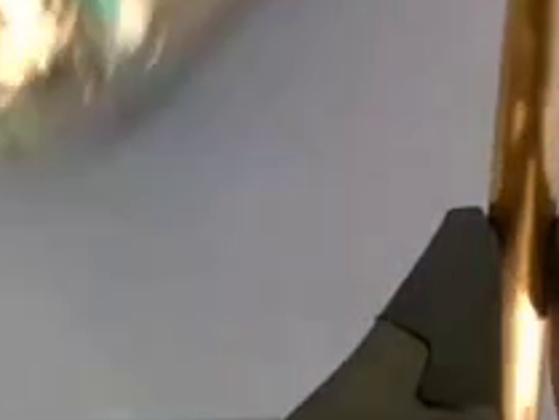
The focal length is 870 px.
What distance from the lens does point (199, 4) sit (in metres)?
0.249

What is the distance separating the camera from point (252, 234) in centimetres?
25.1

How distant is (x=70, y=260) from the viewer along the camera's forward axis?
25.3cm

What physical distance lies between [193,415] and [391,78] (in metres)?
0.109

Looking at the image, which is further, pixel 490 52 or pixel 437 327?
pixel 490 52

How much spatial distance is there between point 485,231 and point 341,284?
0.155m

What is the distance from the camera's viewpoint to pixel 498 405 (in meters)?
0.063

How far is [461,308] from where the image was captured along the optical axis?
78 mm

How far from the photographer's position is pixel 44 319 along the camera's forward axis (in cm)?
25.3

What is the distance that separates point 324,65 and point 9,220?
3.80 inches

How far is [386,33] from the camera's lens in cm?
25.0

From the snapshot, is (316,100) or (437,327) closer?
(437,327)

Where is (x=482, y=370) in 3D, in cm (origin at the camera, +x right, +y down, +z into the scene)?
(1.6, 1.2, 6.7)

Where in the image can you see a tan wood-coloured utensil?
(530, 14)

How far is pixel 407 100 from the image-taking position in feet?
0.819

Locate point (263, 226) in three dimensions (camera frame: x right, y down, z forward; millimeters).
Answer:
(-3, 4, 251)

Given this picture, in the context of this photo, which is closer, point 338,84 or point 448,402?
point 448,402

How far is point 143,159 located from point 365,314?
0.250 ft
